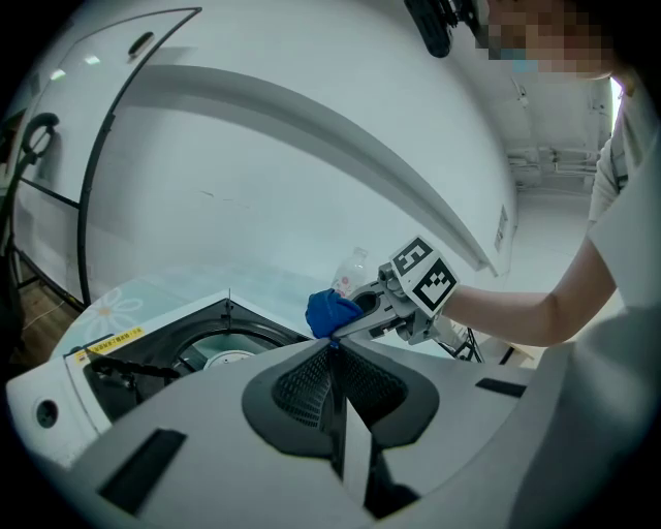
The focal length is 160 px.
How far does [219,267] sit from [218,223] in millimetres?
236

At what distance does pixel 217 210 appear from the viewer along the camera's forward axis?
1.900 ft

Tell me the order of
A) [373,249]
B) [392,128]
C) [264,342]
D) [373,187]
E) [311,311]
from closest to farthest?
[264,342] < [311,311] < [392,128] < [373,187] < [373,249]

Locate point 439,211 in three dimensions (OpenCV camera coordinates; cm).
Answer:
(78.6, -38.4, 96.4)

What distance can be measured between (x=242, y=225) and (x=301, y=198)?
0.296 m

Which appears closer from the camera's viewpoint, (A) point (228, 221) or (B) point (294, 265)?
(A) point (228, 221)

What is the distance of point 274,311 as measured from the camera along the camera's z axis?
1.295ft

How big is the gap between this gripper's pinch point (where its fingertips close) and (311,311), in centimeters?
13.2

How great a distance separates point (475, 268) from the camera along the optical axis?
150.0cm

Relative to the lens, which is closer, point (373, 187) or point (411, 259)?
point (411, 259)

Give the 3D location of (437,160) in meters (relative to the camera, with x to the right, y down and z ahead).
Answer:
(0.619, -0.603, 0.703)

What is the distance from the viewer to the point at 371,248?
885 millimetres

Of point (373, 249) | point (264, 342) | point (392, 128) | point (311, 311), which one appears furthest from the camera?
point (373, 249)

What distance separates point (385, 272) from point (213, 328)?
24.0 centimetres

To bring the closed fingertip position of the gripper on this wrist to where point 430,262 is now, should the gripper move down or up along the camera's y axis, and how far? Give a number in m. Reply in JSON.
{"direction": "up", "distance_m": 0.055}

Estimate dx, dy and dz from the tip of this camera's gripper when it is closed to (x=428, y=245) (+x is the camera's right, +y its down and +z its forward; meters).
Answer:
(0.117, -0.078, 0.071)

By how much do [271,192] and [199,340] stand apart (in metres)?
0.661

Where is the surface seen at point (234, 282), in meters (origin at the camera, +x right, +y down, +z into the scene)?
(-0.304, 0.059, 0.448)

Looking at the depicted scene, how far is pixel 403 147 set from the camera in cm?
61.1

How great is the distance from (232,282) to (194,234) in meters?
0.384

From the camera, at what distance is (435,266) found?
0.532ft

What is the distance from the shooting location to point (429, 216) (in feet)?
3.225

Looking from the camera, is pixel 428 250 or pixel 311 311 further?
pixel 311 311

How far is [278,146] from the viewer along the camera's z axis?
58.1cm

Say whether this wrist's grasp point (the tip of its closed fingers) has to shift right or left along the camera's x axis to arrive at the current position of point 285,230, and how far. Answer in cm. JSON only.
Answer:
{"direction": "left", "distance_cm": 22.0}

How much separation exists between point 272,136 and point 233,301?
28.33 inches

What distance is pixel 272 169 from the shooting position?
23.93 inches
